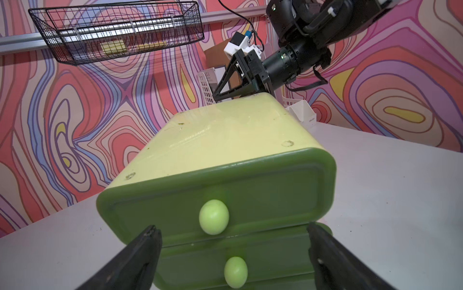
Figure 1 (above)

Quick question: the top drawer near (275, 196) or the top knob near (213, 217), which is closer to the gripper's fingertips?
The top knob

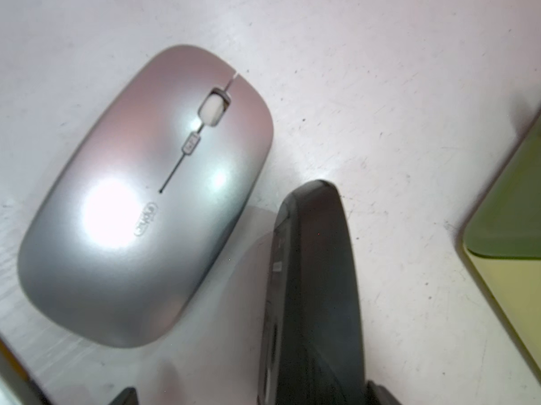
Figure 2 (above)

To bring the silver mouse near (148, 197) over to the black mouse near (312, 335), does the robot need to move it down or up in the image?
Down

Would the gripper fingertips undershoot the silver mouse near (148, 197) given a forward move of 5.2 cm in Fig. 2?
Nope

